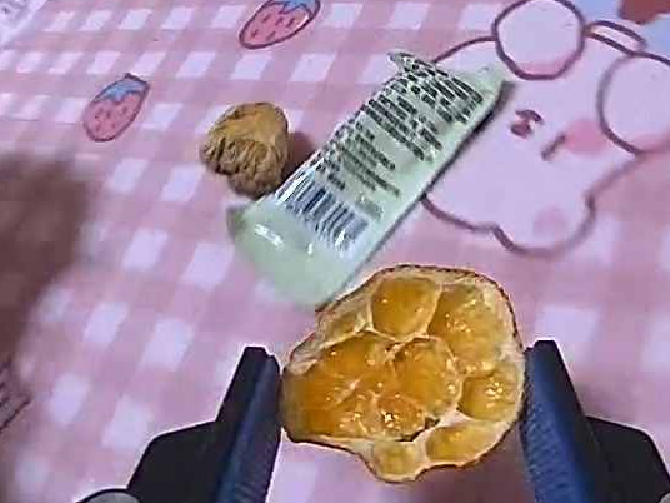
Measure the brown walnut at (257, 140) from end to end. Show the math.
Real size ≈ 2.5 cm
Opposite edges: (224, 181), (283, 110)
Apparent size = √((283 - 224)² + (181 - 110)²) = 92 px
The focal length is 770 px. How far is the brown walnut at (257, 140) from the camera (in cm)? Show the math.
Distance from the camera = focal length · real size / apparent size = 770 · 2.5 / 92 = 20.9 cm
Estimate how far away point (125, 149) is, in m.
0.242
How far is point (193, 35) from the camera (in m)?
0.271
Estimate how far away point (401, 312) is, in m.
0.124
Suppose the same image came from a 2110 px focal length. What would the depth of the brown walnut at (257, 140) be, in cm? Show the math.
Distance from the camera = focal length · real size / apparent size = 2110 · 2.5 / 92 = 57.3 cm
